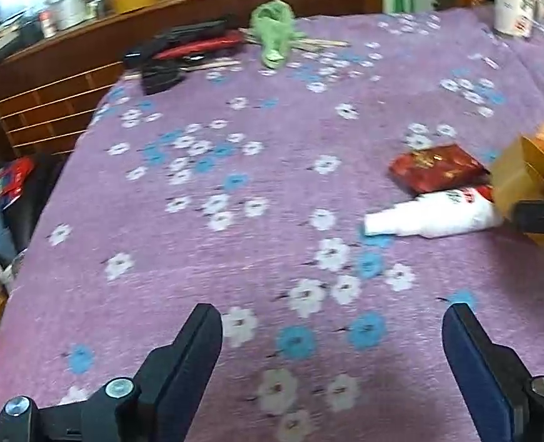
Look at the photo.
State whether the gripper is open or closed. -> The gripper is open, with its two black fingers spread wide apart.
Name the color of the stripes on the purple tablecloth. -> It has flowers, not stripes.
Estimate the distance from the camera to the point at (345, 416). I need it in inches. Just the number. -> 6.8
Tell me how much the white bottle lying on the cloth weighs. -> I can't tell its weight from a photo.
